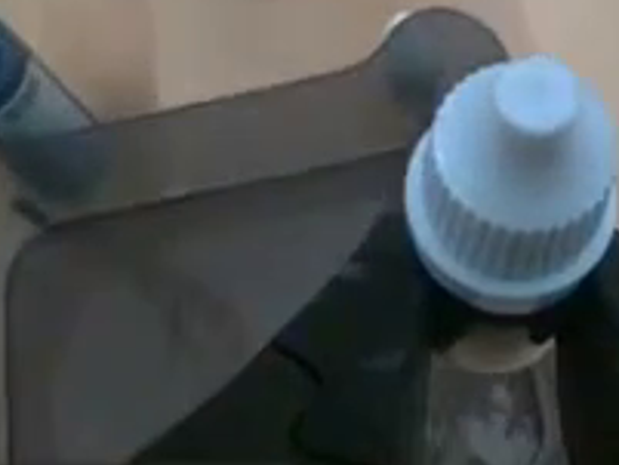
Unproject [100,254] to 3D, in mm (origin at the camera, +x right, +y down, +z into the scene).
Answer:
(-74, 7, 370)

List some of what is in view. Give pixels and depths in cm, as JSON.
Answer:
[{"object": "white-capped bottle", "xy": [506, 189], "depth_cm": 7.8}]

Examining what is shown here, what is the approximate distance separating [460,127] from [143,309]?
0.291 meters

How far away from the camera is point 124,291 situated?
36.4 cm

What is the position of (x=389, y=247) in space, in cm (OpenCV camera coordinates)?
(0.8, 0.1, 9.7)

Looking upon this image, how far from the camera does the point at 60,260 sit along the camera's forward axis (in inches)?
14.68

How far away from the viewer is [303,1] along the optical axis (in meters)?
0.386

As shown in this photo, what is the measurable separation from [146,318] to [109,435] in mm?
40

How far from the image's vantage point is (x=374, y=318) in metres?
0.081

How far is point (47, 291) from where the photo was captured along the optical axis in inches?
14.57

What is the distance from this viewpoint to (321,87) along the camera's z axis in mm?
312

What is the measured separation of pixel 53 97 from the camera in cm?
33.7

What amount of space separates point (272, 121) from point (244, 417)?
0.266 m

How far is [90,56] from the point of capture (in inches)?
15.69
